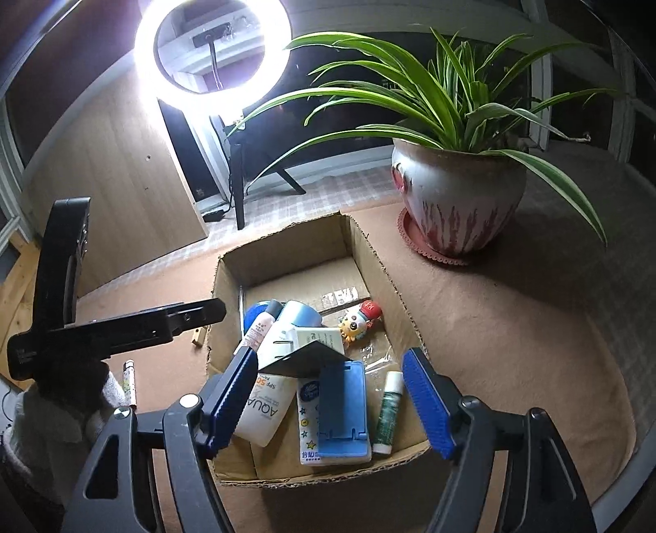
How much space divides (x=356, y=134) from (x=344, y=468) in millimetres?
254

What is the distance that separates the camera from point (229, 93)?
0.921 feet

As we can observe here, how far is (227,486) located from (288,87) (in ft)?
2.087

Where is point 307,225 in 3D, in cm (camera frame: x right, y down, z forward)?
(-2.6, -6.8, 29.1)

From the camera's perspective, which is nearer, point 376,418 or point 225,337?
point 376,418

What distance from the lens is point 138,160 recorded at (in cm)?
33.5

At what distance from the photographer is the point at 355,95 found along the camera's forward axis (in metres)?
0.155

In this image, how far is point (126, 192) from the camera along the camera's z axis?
365mm

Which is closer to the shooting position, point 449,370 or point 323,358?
point 323,358

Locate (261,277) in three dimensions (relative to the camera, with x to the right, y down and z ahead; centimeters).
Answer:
(-8.8, -0.9, 32.1)

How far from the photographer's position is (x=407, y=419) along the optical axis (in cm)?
18.1

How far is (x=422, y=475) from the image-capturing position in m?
0.149

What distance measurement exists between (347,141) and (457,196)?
398 mm

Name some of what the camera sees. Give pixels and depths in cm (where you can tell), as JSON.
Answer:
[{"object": "blue phone stand", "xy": [342, 414], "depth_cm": 16.7}, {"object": "potted spider plant", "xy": [455, 201], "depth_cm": 20.2}, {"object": "ring light", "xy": [213, 49]}, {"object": "small patterned pen", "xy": [130, 379], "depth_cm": 25.8}, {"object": "cardboard box", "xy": [223, 270], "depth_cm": 28.3}, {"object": "green tube", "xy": [389, 410], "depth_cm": 18.0}]

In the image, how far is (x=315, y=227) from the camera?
0.967 feet

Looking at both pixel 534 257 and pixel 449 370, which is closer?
pixel 449 370

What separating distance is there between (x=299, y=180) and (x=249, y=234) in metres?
0.190

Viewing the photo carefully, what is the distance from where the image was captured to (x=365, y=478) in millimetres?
160
